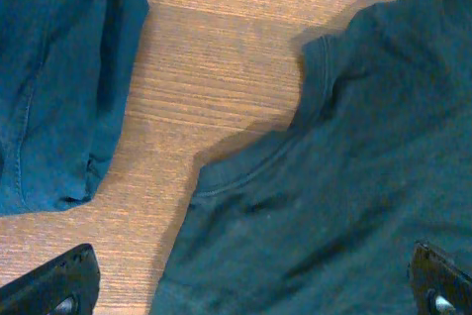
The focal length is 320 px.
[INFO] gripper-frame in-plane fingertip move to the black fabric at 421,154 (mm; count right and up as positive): [144, -57]
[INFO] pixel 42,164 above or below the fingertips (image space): above
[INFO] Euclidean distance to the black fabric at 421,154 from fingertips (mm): 235
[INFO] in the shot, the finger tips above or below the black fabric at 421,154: below
